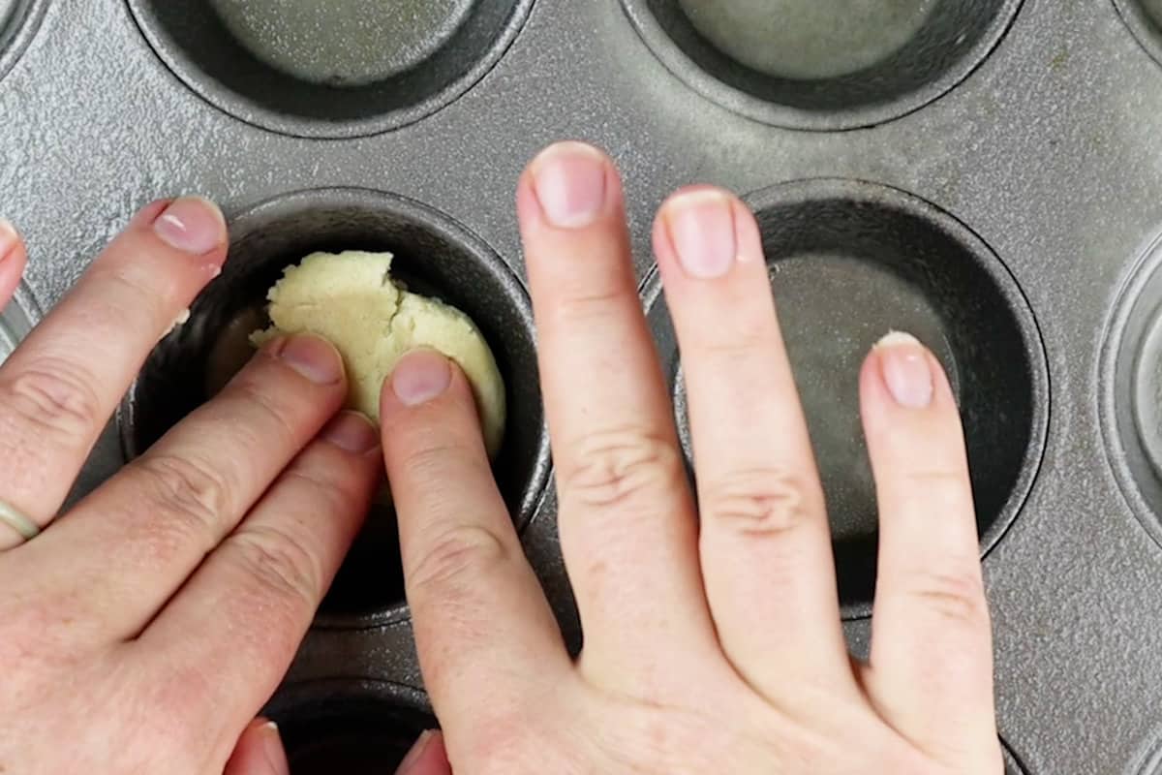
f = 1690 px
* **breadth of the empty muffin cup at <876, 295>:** 3 inches.
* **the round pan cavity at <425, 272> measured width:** 3 inches.
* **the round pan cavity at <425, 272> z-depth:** 11 inches.
